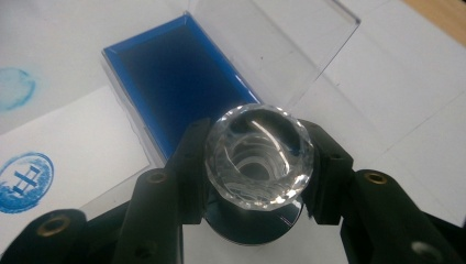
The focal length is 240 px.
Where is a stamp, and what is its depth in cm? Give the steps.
Position in the image: (26, 172)
Endpoints: (26, 153), (26, 209)
Size in the image = 209 - 153 = 56 px
Physical size ≈ 4.2 cm
Depth = focal length * physical size / size in the image = 240 * 4.2 / 56 = 18.0 cm
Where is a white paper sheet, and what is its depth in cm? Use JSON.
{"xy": [78, 142], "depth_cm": 18.4}
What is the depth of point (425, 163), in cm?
18.9
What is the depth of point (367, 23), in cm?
25.1
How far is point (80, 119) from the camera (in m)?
0.192
